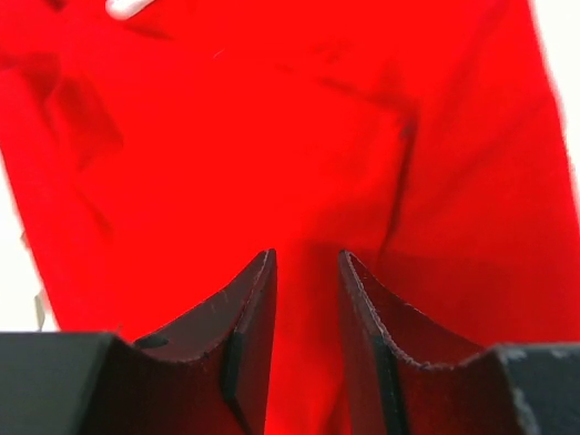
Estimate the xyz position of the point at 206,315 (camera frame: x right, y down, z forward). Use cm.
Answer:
(-1.7, 2.0, 9.1)

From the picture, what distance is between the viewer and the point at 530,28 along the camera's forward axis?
0.133m

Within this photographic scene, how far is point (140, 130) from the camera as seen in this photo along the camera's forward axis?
199 millimetres

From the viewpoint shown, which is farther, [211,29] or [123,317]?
[123,317]

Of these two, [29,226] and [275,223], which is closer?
[275,223]

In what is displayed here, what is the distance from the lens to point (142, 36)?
0.191 meters

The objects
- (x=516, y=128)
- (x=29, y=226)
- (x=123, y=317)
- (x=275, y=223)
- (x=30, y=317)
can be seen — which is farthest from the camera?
(x=30, y=317)

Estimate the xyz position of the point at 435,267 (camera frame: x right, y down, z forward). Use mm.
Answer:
(51, 18, 151)

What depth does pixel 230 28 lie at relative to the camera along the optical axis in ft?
0.569

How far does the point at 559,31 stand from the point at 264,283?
4.75 inches

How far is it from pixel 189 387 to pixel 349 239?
115 mm

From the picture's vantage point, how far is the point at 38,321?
10.34 inches

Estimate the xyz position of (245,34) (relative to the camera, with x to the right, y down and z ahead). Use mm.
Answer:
(-17, -71, 170)

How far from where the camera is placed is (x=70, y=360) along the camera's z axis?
1.33 inches

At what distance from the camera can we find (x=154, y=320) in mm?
205

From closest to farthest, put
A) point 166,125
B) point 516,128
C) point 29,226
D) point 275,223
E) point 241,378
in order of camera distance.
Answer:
point 241,378, point 516,128, point 275,223, point 166,125, point 29,226

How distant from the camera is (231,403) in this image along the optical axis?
0.225ft

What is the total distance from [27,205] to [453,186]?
0.718 ft

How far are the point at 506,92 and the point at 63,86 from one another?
0.183m

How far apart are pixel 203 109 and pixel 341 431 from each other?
14.0 cm

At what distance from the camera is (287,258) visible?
0.549ft

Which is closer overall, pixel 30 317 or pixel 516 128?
pixel 516 128

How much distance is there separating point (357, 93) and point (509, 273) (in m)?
0.080
